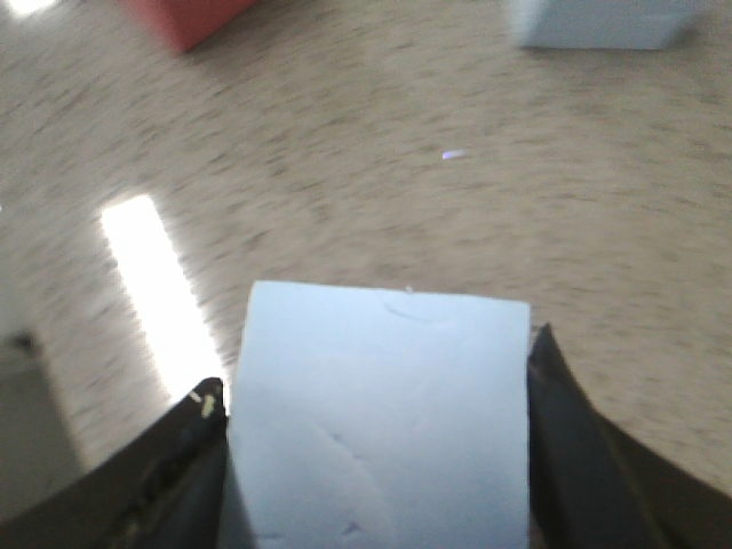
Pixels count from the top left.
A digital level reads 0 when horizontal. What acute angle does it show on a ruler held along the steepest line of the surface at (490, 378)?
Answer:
5°
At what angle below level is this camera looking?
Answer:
76°
